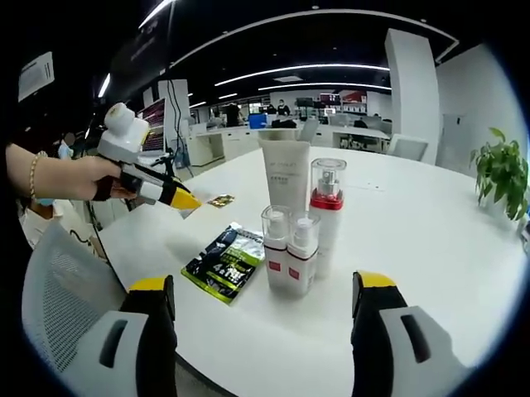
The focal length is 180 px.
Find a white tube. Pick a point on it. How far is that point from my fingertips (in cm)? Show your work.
Where the fingertips would meet: pixel (276, 270), depth ≈ 12.8 cm
White tube: pixel (286, 157), depth ≈ 19.7 cm
Forward = object depth - fingertip depth = 19.7 - 12.8 = 6.9 cm
Right of the fingertips ≈ 1.6 cm
Down from the fingertips ≈ -10.4 cm
Straight-line distance = √(forward² + right² + down²) = √(6.9² + 1.6² + (-10.4)²) = 12.6 cm
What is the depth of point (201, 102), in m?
5.160
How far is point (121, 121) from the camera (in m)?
0.155
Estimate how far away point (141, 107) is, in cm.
370.2
